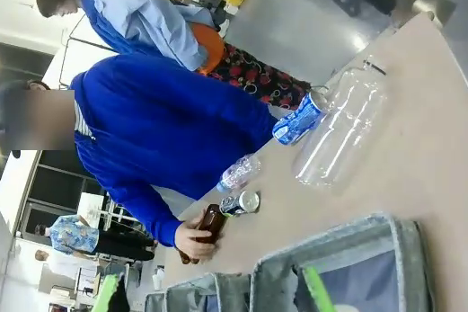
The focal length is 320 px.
Estimate how far from the lens the square grey fabric basket at [185, 298] is. (Unit: m)

0.831

What is the distance between the camera and the blue can, in m?

0.593

The blue can — how wide is it in reality, in m?

0.047

